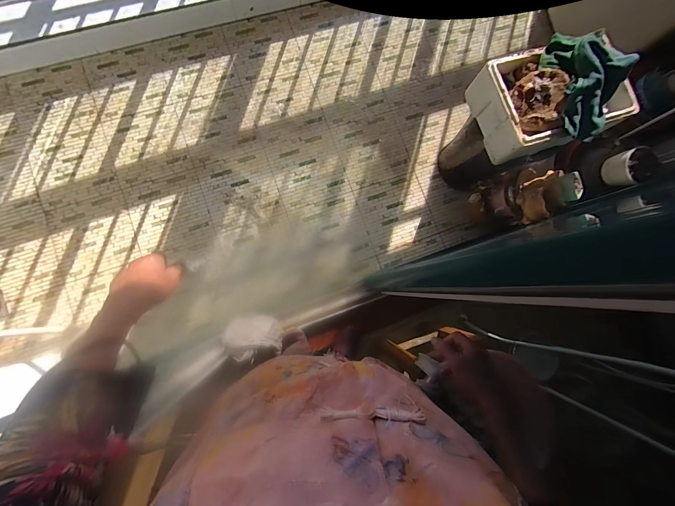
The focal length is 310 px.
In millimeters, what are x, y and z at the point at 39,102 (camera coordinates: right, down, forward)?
(-1236, -627, 1277)

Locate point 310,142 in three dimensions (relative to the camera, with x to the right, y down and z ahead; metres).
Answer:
(-0.118, -0.491, 1.363)

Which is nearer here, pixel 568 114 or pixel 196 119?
pixel 568 114

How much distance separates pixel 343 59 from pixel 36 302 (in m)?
1.622

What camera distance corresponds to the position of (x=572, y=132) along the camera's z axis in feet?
2.726

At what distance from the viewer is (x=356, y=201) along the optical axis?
1342 mm

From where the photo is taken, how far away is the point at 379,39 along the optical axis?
1.444m

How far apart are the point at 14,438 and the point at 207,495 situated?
0.226 meters

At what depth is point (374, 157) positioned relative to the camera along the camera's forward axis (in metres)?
1.369

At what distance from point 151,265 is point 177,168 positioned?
102.7 cm

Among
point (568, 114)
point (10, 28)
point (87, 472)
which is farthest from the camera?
point (10, 28)

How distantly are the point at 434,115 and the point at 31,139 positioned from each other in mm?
1725

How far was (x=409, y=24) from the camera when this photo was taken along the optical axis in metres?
1.470

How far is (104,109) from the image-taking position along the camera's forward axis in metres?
1.293

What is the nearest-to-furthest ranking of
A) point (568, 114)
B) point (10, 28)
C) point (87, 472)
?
point (87, 472) < point (568, 114) < point (10, 28)

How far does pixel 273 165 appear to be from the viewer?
1324 millimetres

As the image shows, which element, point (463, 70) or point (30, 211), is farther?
point (463, 70)

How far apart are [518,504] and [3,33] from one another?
6.615 feet

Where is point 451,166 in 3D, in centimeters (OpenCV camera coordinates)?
(47.9, -36.2, 129.3)

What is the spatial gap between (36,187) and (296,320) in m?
1.175

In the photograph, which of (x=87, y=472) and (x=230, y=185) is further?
(x=230, y=185)

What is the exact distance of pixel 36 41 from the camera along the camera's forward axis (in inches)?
48.32

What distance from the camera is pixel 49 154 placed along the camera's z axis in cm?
125.5
